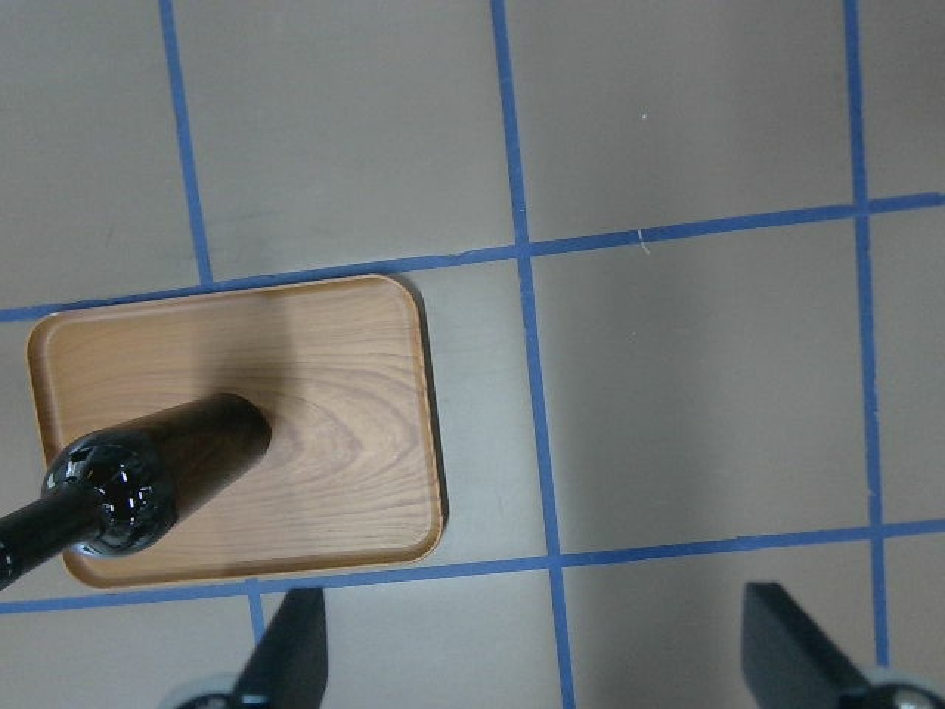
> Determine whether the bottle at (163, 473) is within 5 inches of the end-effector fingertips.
Nope
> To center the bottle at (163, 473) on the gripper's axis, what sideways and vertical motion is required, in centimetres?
Left: 18.8 centimetres and down: 3.1 centimetres
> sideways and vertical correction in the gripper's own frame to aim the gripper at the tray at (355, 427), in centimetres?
Left: 10.7 centimetres and down: 3.6 centimetres
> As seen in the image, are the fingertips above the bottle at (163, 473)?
Nope
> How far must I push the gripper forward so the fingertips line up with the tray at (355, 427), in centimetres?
36.5 centimetres
